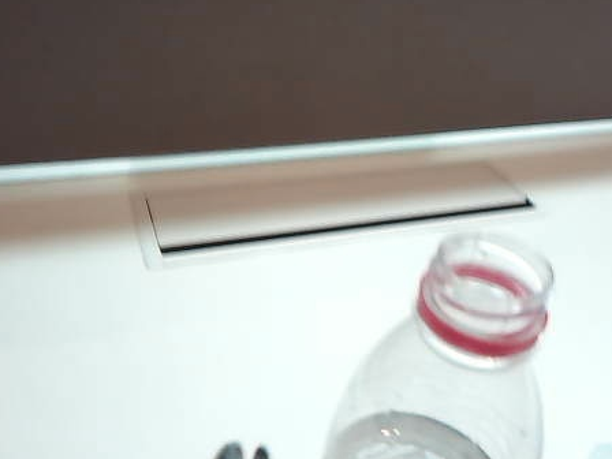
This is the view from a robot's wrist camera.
What's the distance to the spot at pixel 527,253 from the camera position in inches? A rough figure will do.
Answer:
21
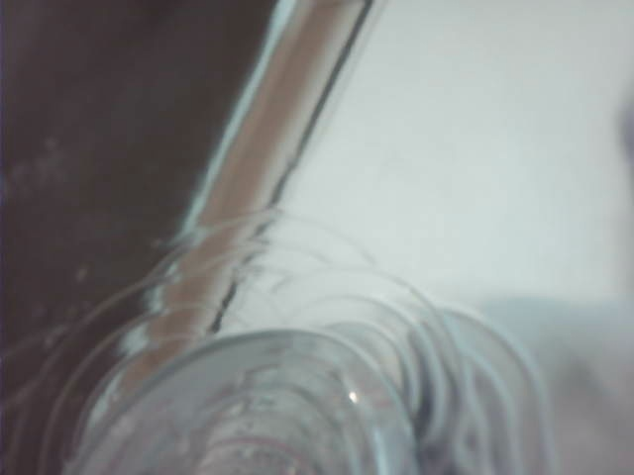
What's the distance to the spot at pixel 205,164 from the camera position in inches? A rough figure will do.
Answer:
18
